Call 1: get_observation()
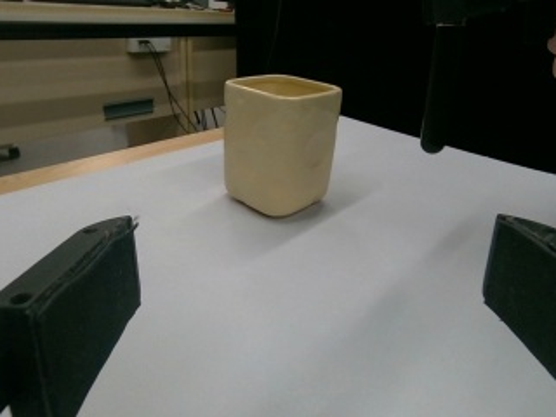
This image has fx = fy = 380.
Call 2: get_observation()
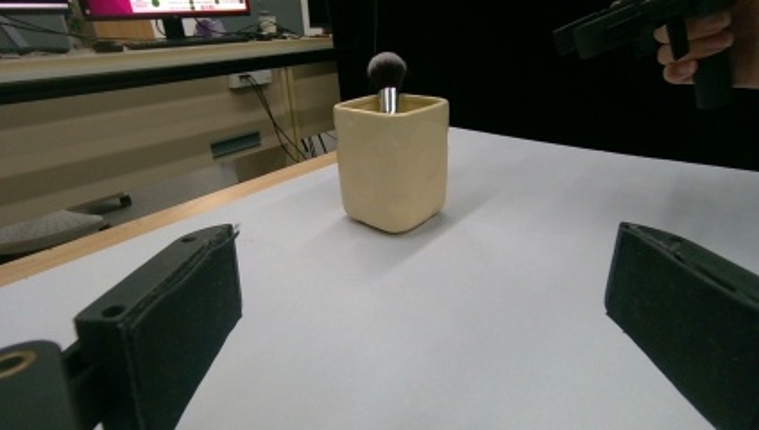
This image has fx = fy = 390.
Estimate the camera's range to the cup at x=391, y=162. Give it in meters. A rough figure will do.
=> 0.32 meters.
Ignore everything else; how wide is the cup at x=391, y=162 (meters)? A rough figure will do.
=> 0.10 meters.
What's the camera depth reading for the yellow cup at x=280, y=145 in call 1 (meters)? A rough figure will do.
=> 0.30 meters.
